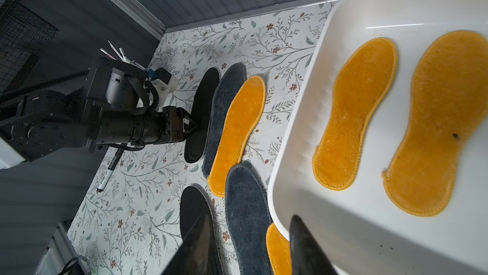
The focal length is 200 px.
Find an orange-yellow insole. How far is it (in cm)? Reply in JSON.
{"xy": [454, 90], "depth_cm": 24.3}
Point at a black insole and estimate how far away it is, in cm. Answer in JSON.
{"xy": [195, 142], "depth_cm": 45.5}
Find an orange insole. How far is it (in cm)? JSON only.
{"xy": [246, 106], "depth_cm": 41.2}
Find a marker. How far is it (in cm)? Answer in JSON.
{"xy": [115, 160], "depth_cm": 60.4}
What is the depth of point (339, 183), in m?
0.278
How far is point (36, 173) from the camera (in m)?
0.598
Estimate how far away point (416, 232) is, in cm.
22.5
